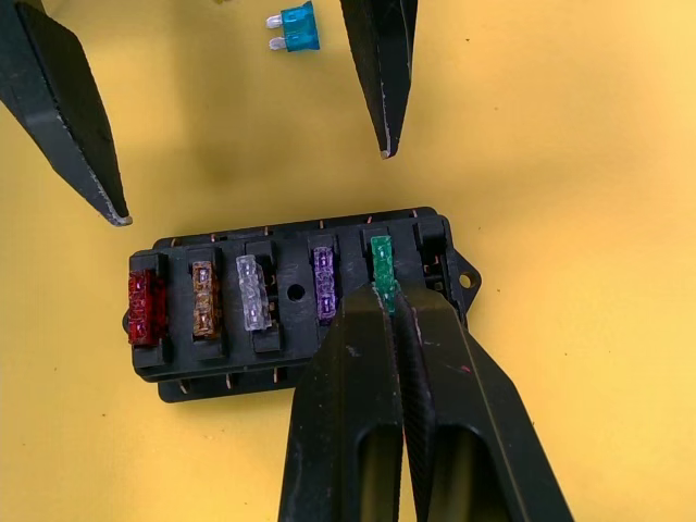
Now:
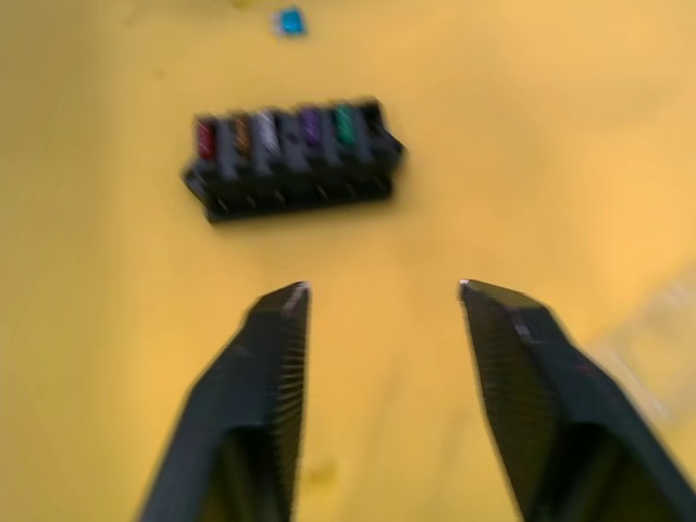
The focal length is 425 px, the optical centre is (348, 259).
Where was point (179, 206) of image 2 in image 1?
[125, 358]
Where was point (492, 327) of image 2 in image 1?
on the gripper
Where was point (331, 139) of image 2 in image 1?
[357, 296]
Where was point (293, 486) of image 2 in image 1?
on the gripper
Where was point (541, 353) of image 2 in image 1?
on the gripper
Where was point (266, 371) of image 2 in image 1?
on the gripper
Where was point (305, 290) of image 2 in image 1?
on the gripper
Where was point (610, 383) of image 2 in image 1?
on the gripper
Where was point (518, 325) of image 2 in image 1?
on the gripper
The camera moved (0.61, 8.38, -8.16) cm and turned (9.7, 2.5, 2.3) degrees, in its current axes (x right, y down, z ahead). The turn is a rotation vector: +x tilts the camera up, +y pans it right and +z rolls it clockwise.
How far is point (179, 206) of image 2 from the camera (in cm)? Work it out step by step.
In image 1: (125, 358)
Lens distortion: small
Without the rotation = (125, 358) rotated by (-9.7, -2.5, -2.3) degrees = (93, 452)
Shift in y = 452 - 206 = 246 px
Pixels from centre = 452 - 259 = 193 px
Depth = (focal length * move down - pixels from centre * move ahead) / shift = (425 * 8.38 - 193 * (-8.16)) / 246 = (3561.5 - (-1574.88)) / 246 = 5136.38 / 246 = 20.9 cm
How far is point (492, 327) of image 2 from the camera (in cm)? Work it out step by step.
In image 1: it moves with the camera, so can't triangulate
Estimated depth: about 8.2 cm
